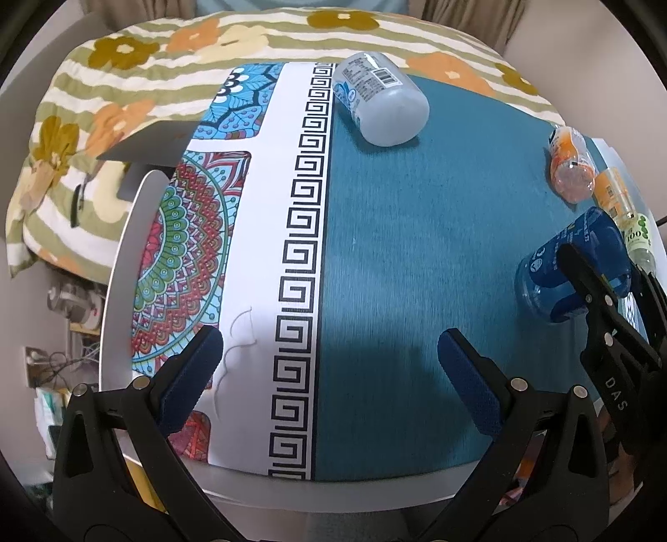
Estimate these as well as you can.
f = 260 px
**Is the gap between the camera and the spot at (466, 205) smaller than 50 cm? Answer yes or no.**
yes

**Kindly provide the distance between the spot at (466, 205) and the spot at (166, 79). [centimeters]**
distance from the spot at (466, 205) to the spot at (166, 79) is roughly 86.8 cm

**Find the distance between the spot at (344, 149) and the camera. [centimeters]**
The spot at (344, 149) sits 19.8 cm from the camera.

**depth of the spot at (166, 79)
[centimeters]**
In camera coordinates, the spot at (166, 79) has a depth of 52.5 cm.

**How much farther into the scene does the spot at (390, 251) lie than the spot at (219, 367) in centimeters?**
The camera's distance to the spot at (390, 251) is greater than its distance to the spot at (219, 367) by 3.3 cm.

